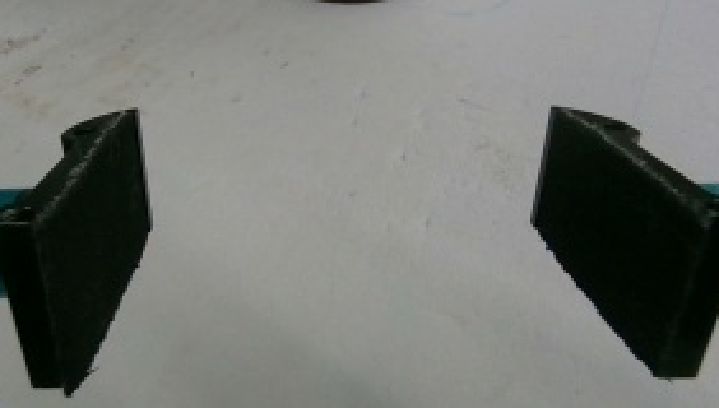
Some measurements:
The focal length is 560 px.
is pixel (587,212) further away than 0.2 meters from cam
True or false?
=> false
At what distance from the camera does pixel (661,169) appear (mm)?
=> 89 millimeters, roughly.
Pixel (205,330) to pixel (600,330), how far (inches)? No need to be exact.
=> Around 5 inches.
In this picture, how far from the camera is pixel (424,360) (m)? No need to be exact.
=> I'd estimate 0.16 meters.
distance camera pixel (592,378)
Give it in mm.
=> That's 164 millimeters.
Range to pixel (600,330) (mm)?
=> 174 millimeters from the camera.
